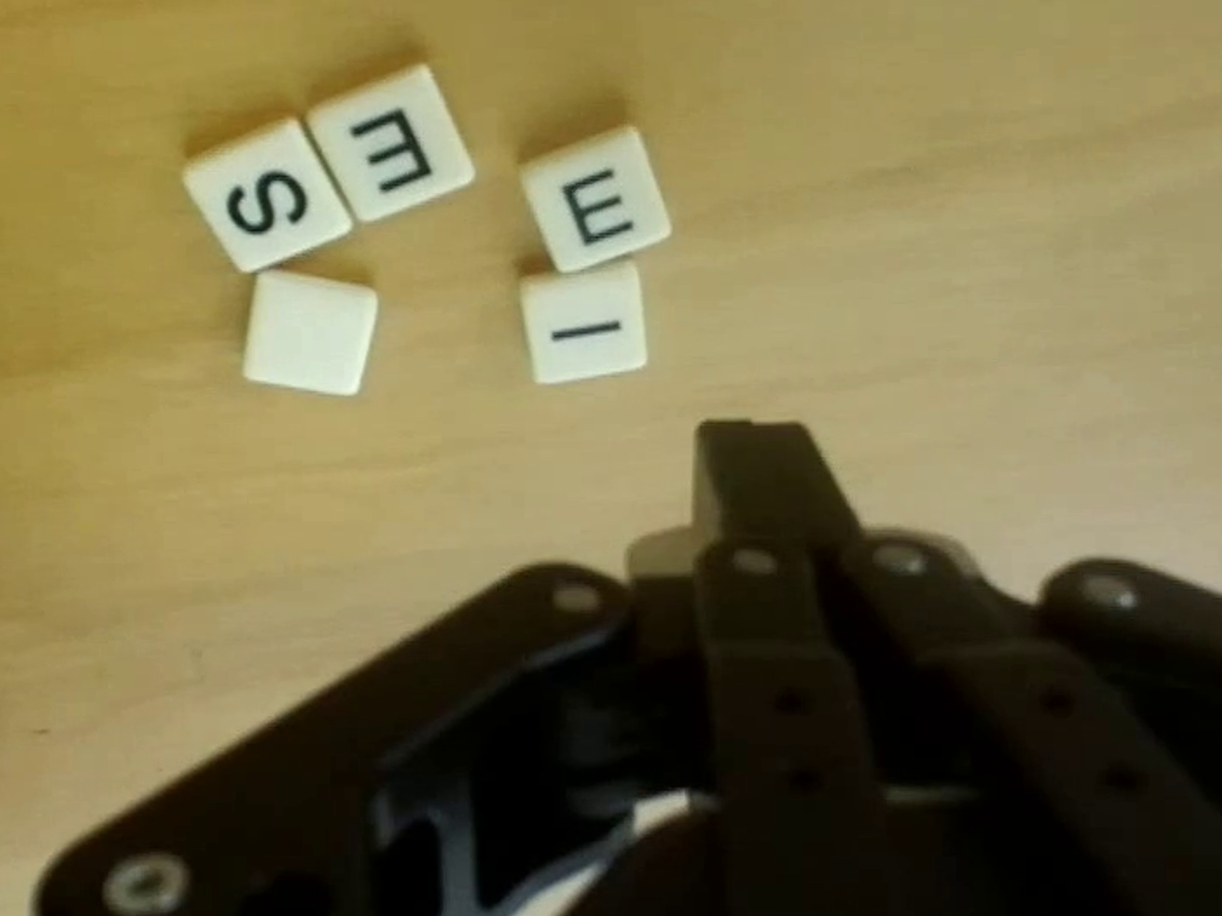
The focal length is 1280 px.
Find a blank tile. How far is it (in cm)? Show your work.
Location: (312, 331)
Edges: (248, 322), (371, 345)
Size in pixels = √((371 − 248)² + (345 − 322)²) = 125 px
Actual size ≈ 1.9 cm
Depth = focal length × actual size ÷ size in pixels = 1280 × 1.9 ÷ 125 = 19.5 cm
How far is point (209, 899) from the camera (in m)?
0.084
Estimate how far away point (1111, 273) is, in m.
0.211
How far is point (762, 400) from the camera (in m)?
0.220
